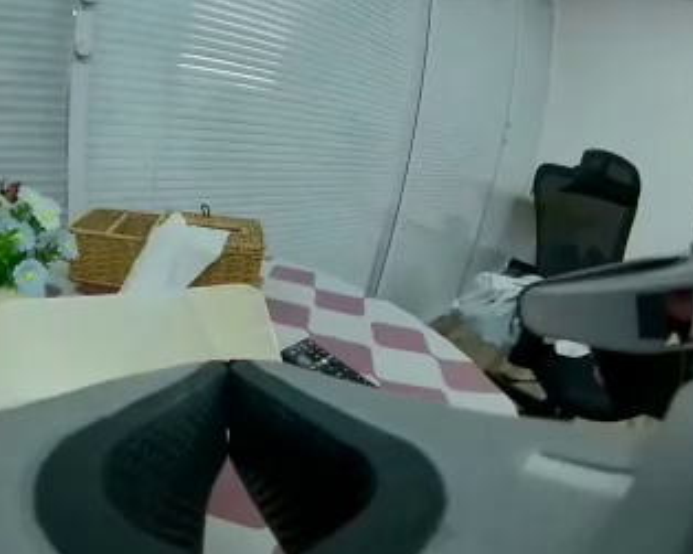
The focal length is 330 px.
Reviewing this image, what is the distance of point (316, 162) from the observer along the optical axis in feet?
2.916

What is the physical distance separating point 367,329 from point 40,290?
17.11 inches

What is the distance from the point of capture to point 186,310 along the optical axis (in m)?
0.278

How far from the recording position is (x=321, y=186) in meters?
0.943

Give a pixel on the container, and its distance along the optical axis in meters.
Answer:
(131, 345), 0.214 meters

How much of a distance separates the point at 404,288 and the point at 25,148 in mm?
1543

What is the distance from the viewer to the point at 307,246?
100.9cm

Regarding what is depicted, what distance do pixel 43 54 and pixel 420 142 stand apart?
1226 mm

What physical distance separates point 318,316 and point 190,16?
607 millimetres

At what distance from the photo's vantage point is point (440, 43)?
44.42 inches

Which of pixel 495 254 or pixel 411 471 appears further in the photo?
pixel 495 254

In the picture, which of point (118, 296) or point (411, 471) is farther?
point (118, 296)

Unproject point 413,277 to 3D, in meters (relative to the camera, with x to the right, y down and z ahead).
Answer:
(0.321, 0.003, 1.676)

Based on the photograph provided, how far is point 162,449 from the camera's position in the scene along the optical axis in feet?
0.219

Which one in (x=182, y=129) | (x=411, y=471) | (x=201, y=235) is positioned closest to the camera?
(x=411, y=471)

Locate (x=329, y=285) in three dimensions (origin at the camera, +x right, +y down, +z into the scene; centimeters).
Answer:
(-2.9, 1.7, 62.9)

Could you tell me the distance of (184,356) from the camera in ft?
0.742

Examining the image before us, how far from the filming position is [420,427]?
0.074m
